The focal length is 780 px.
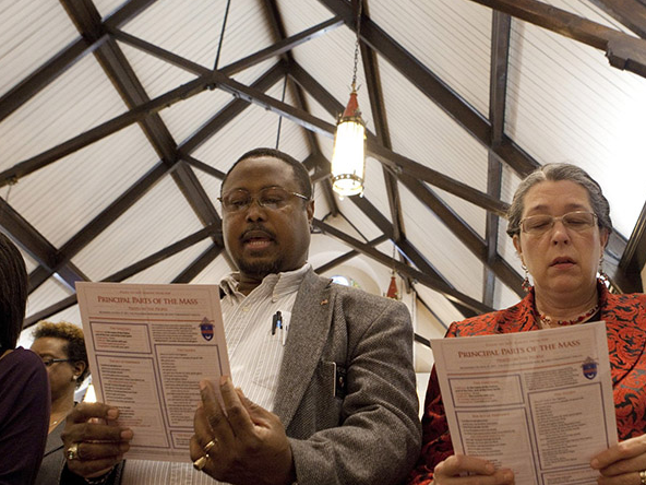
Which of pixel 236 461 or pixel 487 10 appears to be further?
pixel 487 10

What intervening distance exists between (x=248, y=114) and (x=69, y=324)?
23.2 feet

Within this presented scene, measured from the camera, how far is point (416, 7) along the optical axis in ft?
19.8

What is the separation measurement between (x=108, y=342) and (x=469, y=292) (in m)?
8.92

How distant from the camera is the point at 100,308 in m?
1.36

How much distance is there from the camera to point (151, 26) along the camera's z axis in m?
7.84

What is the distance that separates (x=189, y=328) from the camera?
1.30m

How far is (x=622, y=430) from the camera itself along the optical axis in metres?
1.25

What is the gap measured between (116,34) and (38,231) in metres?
2.59

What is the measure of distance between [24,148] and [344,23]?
340cm

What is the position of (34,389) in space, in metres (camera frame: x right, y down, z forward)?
(-0.56, 0.28, 1.59)

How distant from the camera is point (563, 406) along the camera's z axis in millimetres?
1106

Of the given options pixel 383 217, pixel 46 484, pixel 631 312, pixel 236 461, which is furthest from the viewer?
pixel 383 217

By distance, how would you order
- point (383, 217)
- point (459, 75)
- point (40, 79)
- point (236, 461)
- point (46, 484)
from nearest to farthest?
point (236, 461) < point (46, 484) < point (459, 75) < point (40, 79) < point (383, 217)

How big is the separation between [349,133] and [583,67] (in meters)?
1.52

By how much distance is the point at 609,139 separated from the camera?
4.90 metres

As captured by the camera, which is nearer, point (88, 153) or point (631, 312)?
point (631, 312)

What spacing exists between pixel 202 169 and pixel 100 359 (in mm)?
8413

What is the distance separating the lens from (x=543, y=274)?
1.48m

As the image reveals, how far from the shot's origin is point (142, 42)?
7400mm

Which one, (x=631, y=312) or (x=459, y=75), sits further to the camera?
(x=459, y=75)

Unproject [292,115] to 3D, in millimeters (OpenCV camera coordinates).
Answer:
(-277, -1209, 7433)

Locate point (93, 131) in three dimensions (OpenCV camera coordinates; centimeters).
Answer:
(-213, -104, 754)
